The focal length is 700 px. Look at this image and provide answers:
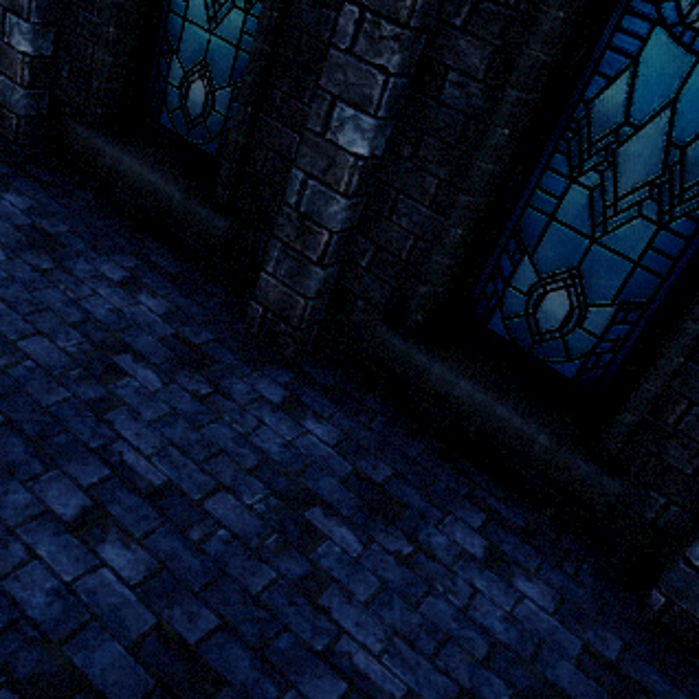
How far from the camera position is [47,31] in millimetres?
5342

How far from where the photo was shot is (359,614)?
3.27m

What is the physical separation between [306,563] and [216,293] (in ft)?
7.86

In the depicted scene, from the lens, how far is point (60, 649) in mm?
2684

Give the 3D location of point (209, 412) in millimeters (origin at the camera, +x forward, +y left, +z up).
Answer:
(4069, 807, -360)

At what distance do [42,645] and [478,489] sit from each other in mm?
2562

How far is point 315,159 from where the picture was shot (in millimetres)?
4162

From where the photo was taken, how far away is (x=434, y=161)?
4.05m

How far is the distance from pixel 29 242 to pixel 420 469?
3.08 m

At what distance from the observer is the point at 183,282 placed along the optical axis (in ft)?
16.8

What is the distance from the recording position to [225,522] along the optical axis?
3.45 m

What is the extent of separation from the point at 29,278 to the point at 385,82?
8.45 ft

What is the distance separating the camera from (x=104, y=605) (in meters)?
2.89

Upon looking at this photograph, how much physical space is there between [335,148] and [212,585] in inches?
96.9

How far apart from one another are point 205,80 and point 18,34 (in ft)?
4.98

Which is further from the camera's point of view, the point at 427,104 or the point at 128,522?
the point at 427,104

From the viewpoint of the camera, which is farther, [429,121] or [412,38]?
[429,121]

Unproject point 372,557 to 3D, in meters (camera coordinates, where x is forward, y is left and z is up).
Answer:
(3.59, -0.12, -1.05)

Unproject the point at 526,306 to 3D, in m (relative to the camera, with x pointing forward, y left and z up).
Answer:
(4.25, -1.07, 0.26)

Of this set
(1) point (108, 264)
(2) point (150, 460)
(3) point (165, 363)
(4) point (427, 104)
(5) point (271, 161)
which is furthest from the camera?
(1) point (108, 264)

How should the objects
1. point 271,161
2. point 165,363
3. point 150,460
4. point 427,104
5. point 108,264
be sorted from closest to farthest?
point 150,460, point 427,104, point 165,363, point 271,161, point 108,264

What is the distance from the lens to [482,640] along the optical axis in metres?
3.39

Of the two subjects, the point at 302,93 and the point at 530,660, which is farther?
the point at 302,93
